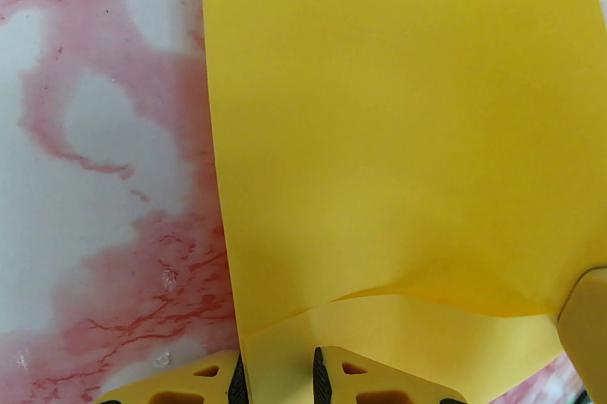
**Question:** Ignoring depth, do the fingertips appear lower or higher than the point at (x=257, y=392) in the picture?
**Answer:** Higher

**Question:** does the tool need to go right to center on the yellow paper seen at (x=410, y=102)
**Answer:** Yes

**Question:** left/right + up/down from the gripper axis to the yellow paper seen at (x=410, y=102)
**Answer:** Right 0.040 m; up 0.055 m

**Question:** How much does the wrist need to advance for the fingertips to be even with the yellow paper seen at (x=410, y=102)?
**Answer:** Roughly 0.028 m

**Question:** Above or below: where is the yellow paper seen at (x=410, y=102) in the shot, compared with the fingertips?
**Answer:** Above

